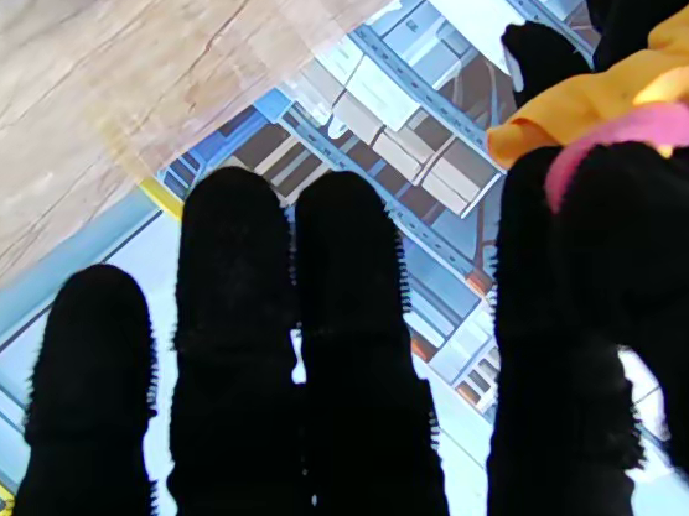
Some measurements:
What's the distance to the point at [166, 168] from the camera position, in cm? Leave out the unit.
50.3
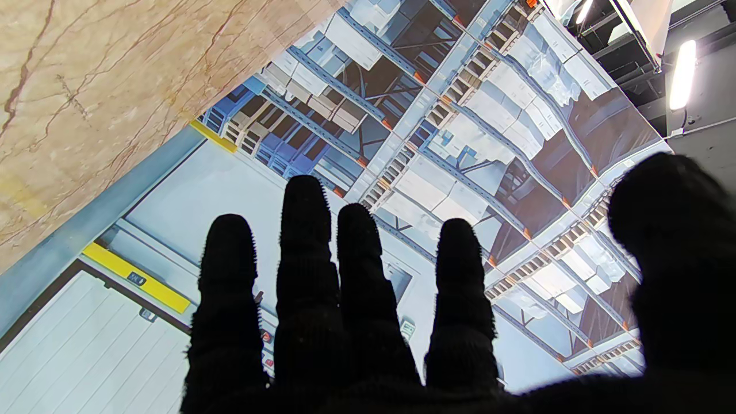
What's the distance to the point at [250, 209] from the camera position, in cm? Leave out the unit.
45.5
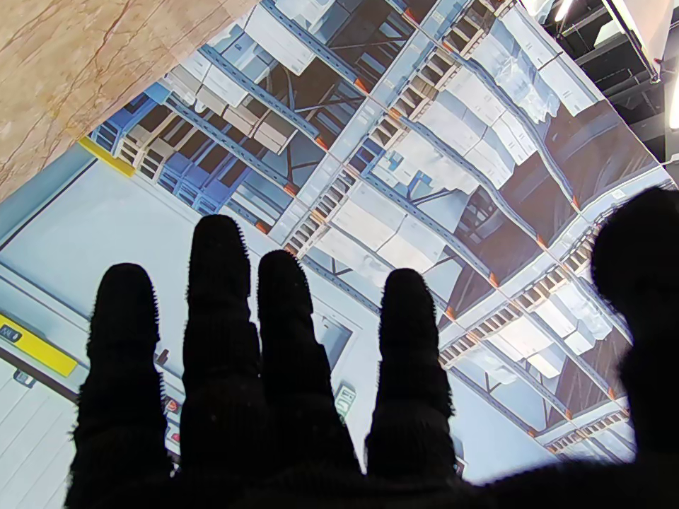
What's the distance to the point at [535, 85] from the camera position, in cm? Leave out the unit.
86.0
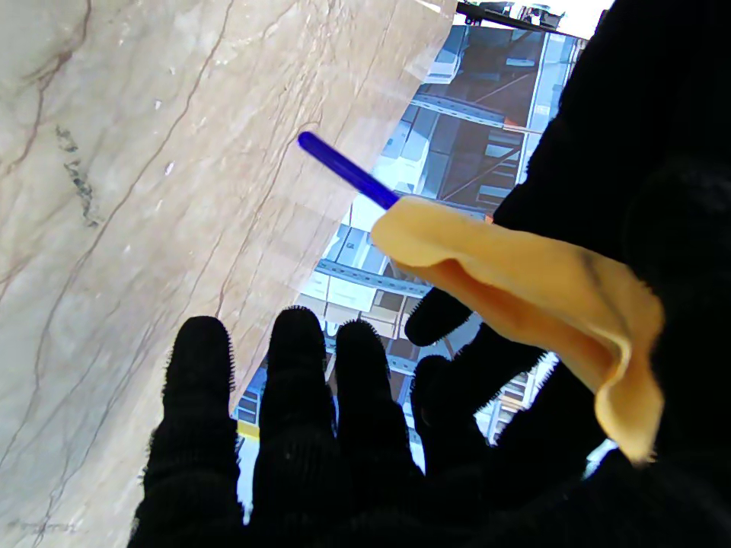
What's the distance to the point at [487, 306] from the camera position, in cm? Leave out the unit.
9.6
